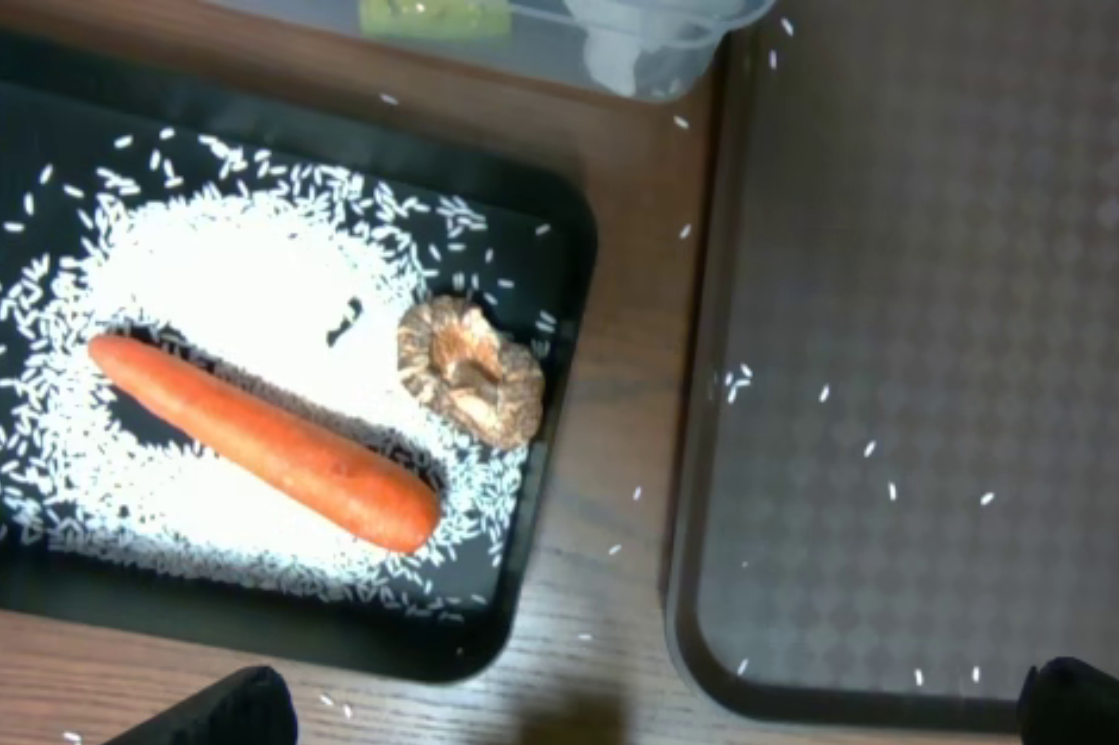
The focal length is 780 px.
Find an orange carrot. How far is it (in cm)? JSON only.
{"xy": [339, 477], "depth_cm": 27.5}
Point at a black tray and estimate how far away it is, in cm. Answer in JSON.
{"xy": [48, 96], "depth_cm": 28.1}
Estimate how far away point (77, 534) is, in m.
0.290
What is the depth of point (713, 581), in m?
0.319
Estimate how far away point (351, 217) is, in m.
0.295
